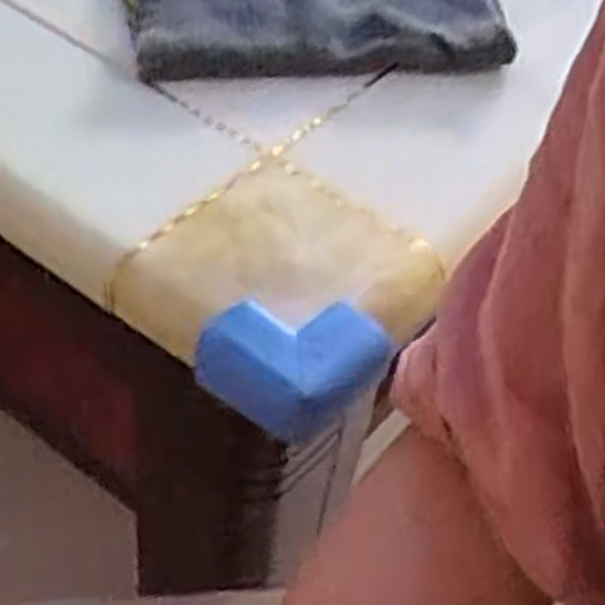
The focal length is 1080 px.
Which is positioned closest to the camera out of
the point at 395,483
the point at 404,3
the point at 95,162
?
the point at 395,483

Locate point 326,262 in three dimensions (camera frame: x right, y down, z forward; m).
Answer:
(0.011, -0.018, 0.496)

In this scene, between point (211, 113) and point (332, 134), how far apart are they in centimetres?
6.5

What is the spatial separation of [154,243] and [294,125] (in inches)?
4.43

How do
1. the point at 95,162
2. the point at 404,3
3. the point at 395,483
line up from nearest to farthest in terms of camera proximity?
the point at 395,483 → the point at 95,162 → the point at 404,3

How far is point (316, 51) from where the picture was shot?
0.59 m

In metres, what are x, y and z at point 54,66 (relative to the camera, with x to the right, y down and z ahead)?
(-0.210, -0.199, 0.906)

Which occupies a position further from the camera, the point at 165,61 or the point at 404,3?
the point at 404,3

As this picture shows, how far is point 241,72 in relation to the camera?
0.58 m

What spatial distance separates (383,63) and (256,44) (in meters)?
0.07

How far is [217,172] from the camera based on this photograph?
563 millimetres

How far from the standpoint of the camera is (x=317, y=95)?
1.886 feet

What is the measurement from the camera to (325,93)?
0.58 meters

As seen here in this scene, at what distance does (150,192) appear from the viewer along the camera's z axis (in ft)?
1.82

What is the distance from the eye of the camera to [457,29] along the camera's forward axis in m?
0.60

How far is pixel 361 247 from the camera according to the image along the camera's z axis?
0.50 m

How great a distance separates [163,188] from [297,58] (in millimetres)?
105

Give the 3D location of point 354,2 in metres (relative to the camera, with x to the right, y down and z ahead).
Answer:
(0.029, -0.171, 0.620)

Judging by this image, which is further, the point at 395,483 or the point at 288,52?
the point at 288,52

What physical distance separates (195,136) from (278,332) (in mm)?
149

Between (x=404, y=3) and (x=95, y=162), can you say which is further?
(x=404, y=3)

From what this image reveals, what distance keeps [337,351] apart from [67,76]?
21.96 inches

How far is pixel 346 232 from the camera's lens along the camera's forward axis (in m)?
0.51
